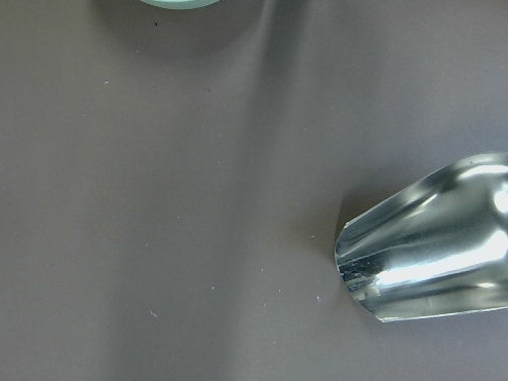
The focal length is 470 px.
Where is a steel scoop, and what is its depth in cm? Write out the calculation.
Pixel: (460, 242)
Endpoints: (439, 169), (456, 312)
Size in pixels = √((456 − 439)² + (312 − 169)²) = 144 px
Physical size ≈ 9.6 cm
Distance = focal length × physical size ÷ size in pixels = 470 × 9.6 ÷ 144 = 31.3 cm
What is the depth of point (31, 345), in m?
0.347
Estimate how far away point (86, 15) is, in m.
0.368
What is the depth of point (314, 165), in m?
0.348
